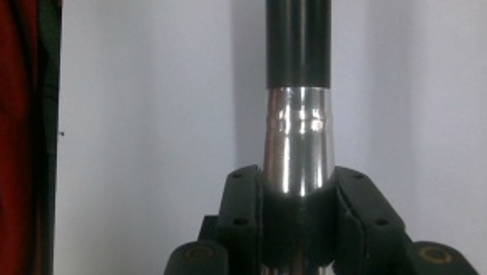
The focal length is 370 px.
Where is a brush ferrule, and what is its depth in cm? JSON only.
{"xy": [298, 165], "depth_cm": 7.6}
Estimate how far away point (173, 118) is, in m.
0.160
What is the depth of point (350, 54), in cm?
15.4
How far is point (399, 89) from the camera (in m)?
0.152
